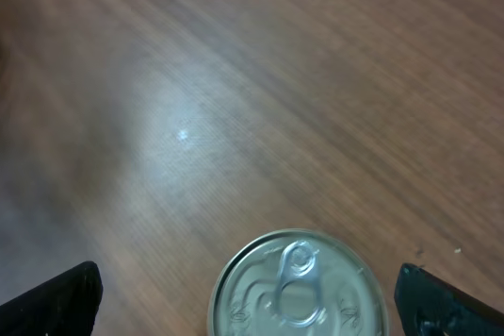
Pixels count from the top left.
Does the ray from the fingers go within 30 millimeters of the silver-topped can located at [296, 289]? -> Nope.
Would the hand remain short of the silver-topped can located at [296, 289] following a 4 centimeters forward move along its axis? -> Nope.
